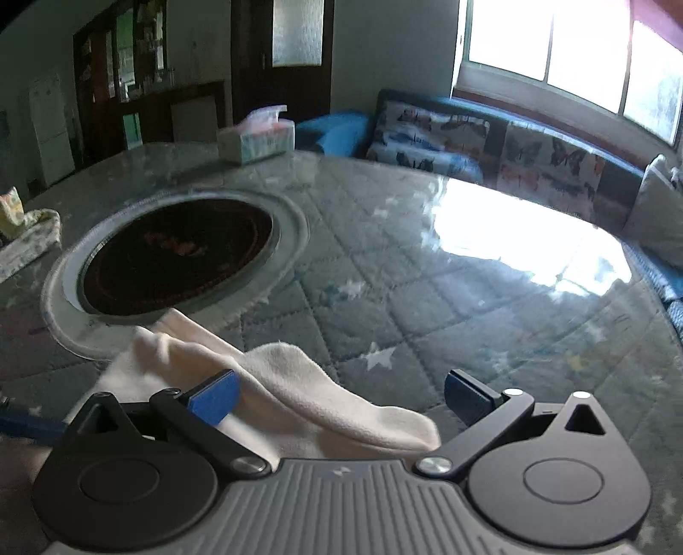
Question: Who's closer to the camera, the surface at <558, 189> or the surface at <574, 112>?
Answer: The surface at <558, 189> is closer.

Question: Give the pixel coordinates of the tissue box. If it isn't there, say "NOT_FOUND".
Answer: <255, 139>

